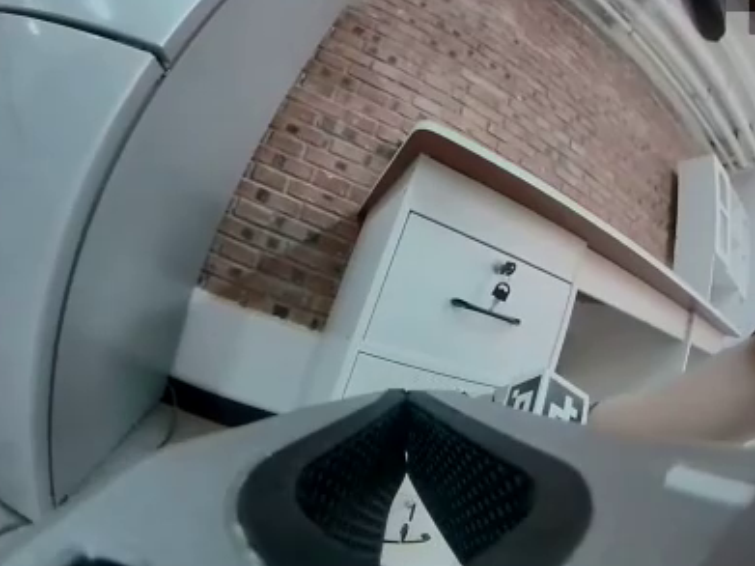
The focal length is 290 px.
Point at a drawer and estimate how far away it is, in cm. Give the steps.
Position in the image: (439, 267)
Edge pixels: (445, 372), (494, 250)
Apparent size = √((494 - 445)² + (372 - 250)²) = 131 px
Physical size ≈ 18.4 cm
Distance = focal length × physical size / apparent size = 290 × 18.4 / 131 = 40.7 cm
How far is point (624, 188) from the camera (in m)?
1.362
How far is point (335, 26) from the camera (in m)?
0.918
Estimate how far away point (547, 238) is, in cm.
43.7
